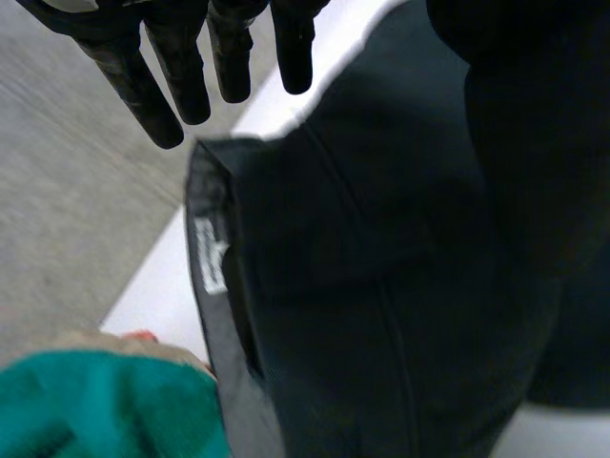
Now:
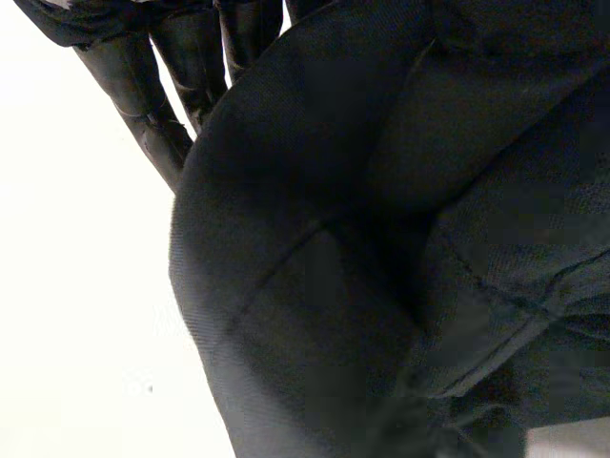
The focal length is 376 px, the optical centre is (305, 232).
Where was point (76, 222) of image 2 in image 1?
out of view
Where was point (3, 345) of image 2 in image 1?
out of view
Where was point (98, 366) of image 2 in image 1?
out of view
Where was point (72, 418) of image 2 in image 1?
out of view
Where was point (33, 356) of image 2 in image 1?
out of view
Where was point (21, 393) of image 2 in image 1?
out of view
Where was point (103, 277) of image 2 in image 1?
out of view
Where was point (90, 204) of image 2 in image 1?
out of view
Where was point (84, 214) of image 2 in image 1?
out of view
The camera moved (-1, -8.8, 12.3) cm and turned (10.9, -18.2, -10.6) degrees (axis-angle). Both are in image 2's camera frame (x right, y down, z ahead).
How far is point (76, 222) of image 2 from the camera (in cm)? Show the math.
In image 1: out of view, so can't triangulate
Depth by eye ≈ 46.6 cm
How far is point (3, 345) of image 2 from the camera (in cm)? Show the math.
In image 1: out of view, so can't triangulate
Depth by eye ≈ 43.1 cm
